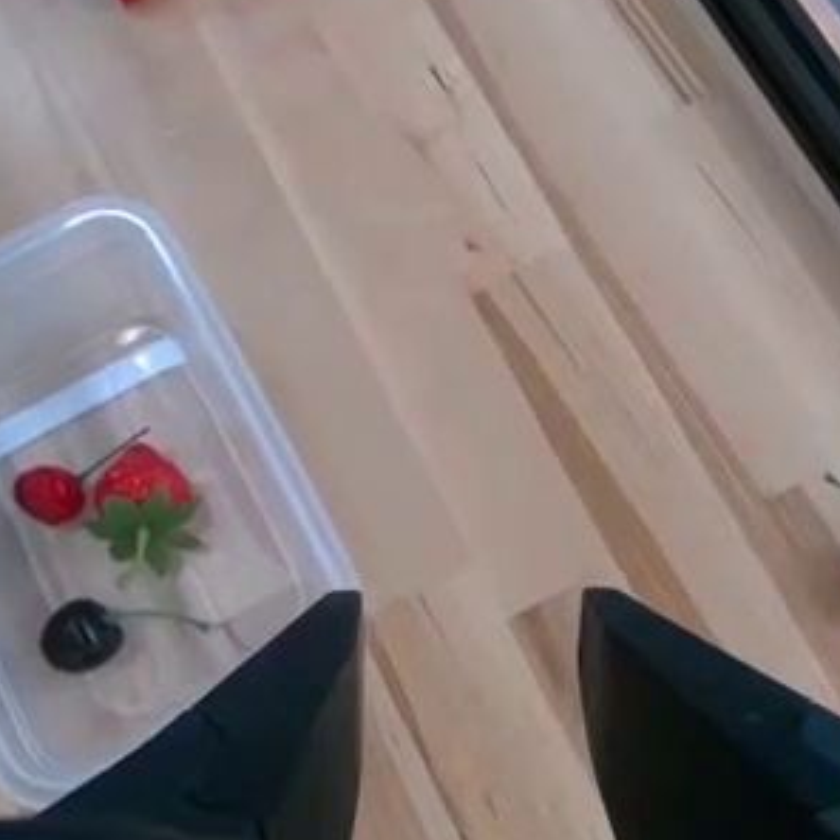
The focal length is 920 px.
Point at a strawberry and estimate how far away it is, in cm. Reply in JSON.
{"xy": [146, 500], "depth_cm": 30.5}
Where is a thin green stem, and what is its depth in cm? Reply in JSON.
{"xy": [835, 481], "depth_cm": 32.6}
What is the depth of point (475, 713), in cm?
31.5
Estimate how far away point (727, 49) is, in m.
0.367
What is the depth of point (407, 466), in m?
0.335
